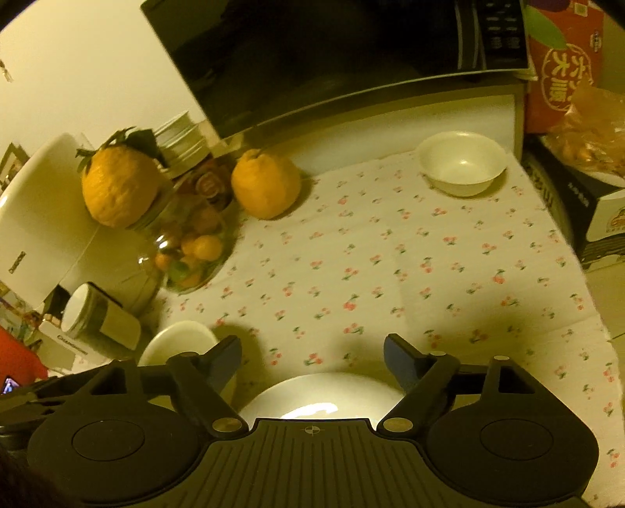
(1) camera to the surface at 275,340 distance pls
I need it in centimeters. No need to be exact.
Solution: The surface at 275,340 appears at a camera distance of 29 cm.
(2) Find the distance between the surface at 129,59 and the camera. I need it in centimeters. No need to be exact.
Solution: Seen from the camera, the surface at 129,59 lies at a depth of 34 cm.
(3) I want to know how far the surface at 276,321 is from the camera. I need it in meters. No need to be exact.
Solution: Seen from the camera, the surface at 276,321 lies at a depth of 0.30 m.
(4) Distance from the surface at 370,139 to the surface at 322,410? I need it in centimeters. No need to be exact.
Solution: The surface at 370,139 lies at a distance from the surface at 322,410 of about 37 cm.
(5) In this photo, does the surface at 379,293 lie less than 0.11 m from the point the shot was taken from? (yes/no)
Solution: no
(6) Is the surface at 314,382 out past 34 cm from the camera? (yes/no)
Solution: no
